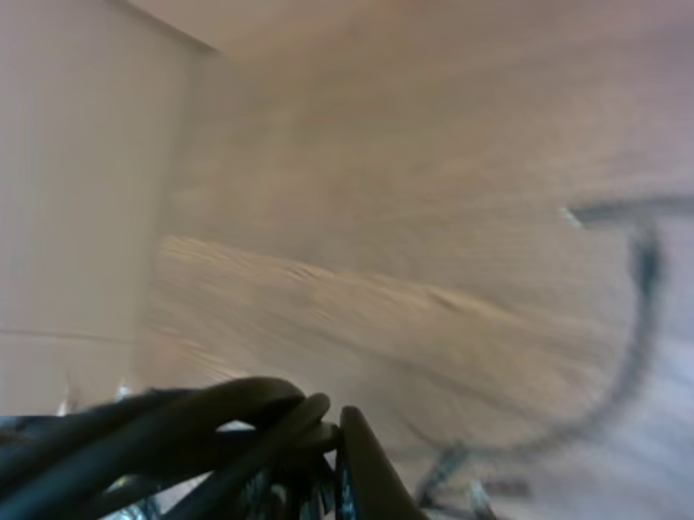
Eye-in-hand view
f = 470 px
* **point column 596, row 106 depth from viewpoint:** 36.0 centimeters
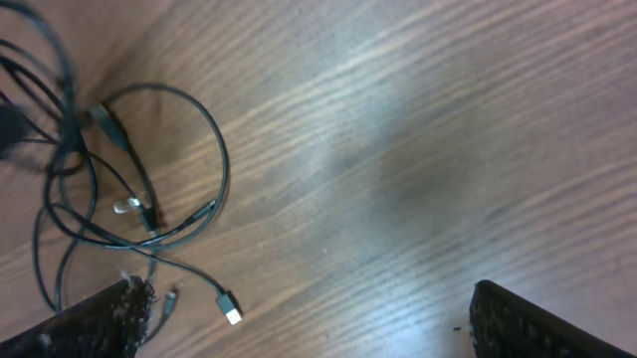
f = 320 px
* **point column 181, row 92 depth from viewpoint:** 29.2 centimeters
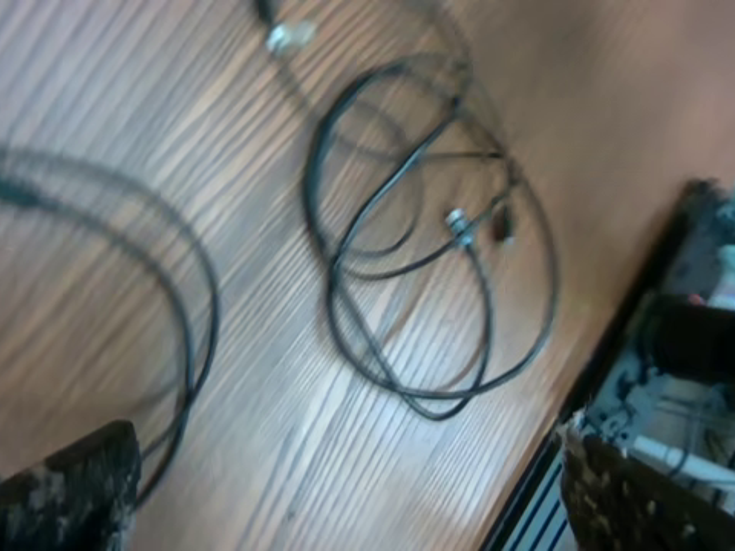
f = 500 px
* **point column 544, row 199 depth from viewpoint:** 39.3 centimeters
